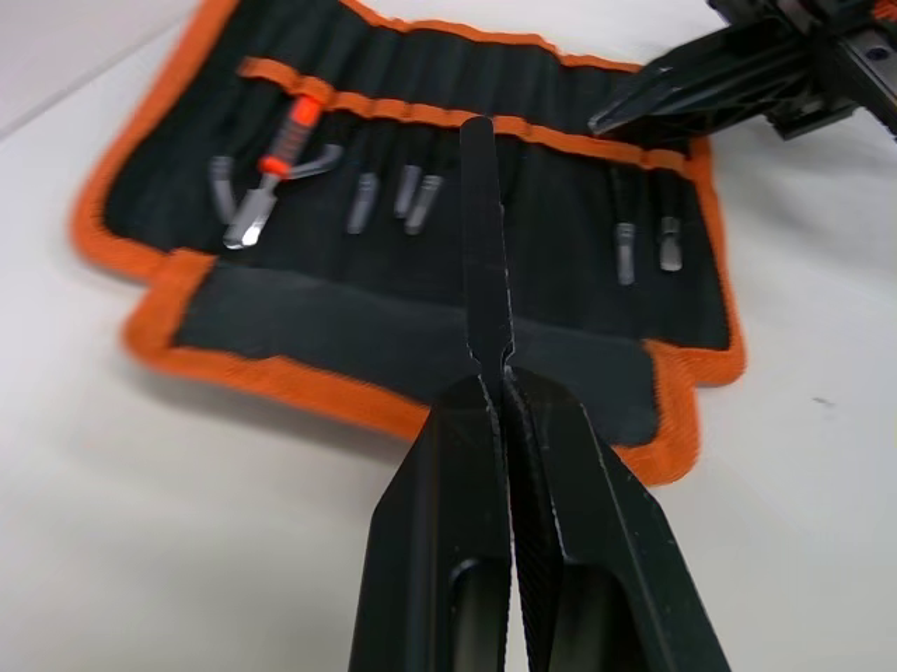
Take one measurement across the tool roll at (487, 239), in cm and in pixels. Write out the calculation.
True size ≈ 21.6 cm
Opposite edges: (100, 166), (728, 285)
Size in the image = √((728 − 100)² + (285 − 166)²) = 639 px
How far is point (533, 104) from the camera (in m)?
0.226
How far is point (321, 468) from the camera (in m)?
0.144
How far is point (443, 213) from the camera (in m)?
0.190
